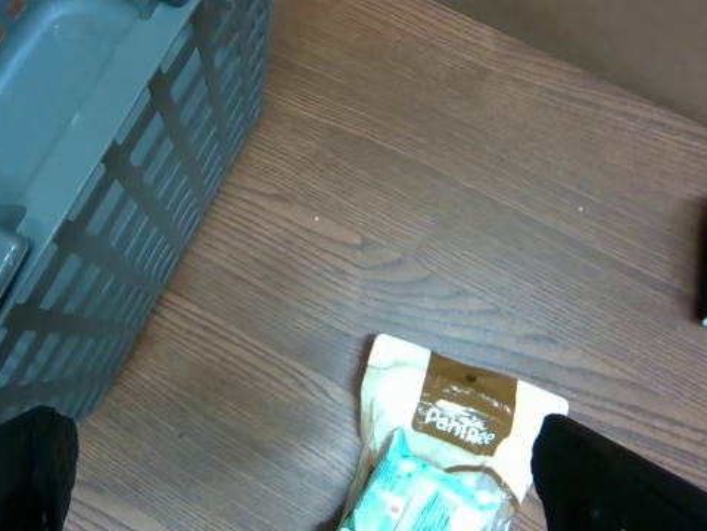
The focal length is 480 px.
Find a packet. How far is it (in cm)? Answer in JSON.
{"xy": [452, 415], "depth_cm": 35.0}
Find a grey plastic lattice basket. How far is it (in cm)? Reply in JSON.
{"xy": [40, 124], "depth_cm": 41.9}
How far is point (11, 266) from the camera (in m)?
0.137
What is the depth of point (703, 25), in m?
0.375
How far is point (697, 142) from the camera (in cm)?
44.5
